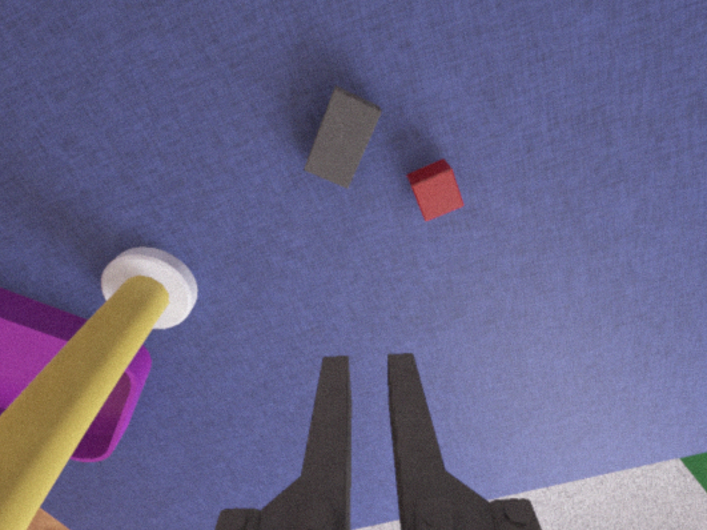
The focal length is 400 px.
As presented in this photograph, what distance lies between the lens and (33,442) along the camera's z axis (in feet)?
0.746

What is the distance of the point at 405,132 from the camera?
35.6cm

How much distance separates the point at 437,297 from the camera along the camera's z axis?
438mm

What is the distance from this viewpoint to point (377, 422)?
53.4 centimetres

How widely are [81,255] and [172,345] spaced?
0.136 meters

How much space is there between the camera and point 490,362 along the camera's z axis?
484mm

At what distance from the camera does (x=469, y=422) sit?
0.535 metres

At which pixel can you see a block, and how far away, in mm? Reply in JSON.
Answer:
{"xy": [342, 137], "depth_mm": 326}

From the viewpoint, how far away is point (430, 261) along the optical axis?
41.7 centimetres

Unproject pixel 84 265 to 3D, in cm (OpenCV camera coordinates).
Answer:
(-27.7, 0.1, 41.8)

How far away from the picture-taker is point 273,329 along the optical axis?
458mm

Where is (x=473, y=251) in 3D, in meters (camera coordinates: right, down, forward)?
(0.125, -0.014, 0.411)

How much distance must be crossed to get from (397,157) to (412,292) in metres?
0.147
